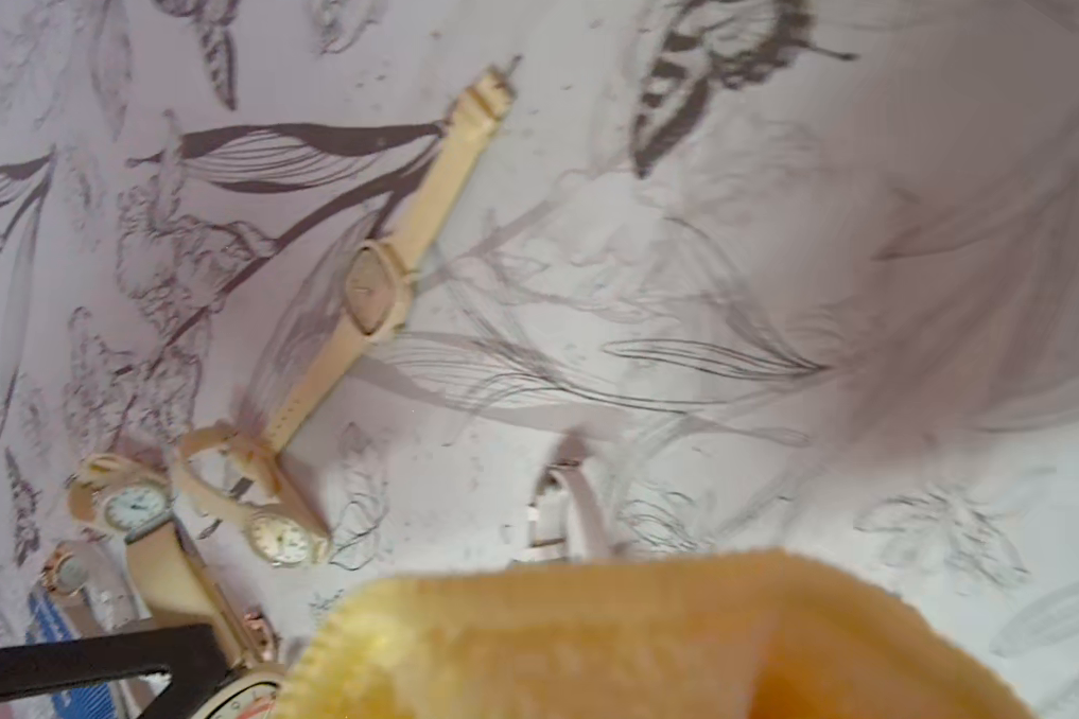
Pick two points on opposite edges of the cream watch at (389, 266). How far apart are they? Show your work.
Physical span ≈ 15.2 cm
Opposite edges: (320, 403), (491, 70)
Apparent span = √((491 - 320)² + (403 - 70)²) = 374 px
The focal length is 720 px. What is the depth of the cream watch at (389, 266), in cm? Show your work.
Distance = focal length × physical span / apparent span = 720 × 15.2 / 374 = 29.3 cm
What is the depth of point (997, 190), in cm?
16.7
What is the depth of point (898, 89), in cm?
17.6
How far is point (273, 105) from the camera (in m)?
0.314
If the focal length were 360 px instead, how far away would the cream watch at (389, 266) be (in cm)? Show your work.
Distance = focal length × physical span / apparent span = 360 × 15.2 / 374 = 14.6 cm
